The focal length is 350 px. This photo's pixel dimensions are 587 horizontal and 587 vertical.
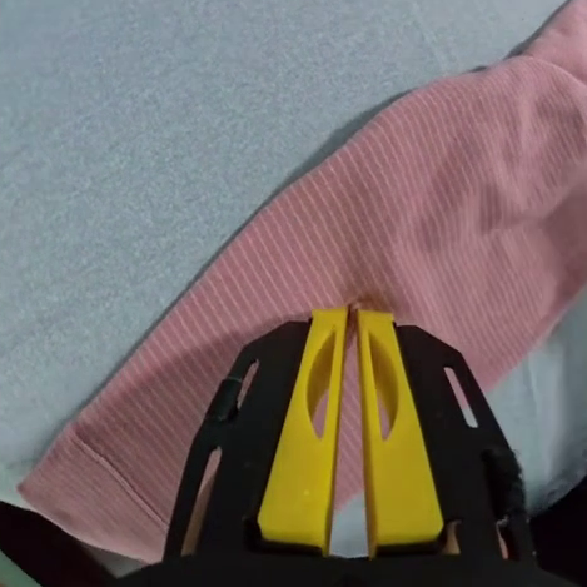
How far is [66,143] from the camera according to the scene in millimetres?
131

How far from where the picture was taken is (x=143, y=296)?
14.0 cm

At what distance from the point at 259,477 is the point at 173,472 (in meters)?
0.094

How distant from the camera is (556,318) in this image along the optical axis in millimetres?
174

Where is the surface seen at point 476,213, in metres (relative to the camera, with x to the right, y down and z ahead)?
(0.087, -0.040, 0.154)

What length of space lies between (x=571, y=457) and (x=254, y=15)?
353 mm

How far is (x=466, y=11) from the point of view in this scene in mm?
158

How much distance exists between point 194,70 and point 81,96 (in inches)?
2.03

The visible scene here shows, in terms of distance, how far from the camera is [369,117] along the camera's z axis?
0.153 metres

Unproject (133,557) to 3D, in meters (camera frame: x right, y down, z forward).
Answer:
(-0.088, 0.132, 0.142)

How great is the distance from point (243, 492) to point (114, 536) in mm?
130

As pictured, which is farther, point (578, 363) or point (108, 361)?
point (578, 363)

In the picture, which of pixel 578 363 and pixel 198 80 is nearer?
pixel 198 80

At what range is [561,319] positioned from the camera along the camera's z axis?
18.2 centimetres

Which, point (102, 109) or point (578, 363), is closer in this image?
point (102, 109)

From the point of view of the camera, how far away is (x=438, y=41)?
0.157m

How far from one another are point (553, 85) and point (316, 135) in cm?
15.0

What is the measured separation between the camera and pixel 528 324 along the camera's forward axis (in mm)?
170

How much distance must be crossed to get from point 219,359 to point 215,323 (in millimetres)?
15

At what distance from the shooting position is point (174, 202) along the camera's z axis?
141mm

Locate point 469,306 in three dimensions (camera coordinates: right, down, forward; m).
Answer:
(0.087, 0.005, 0.161)
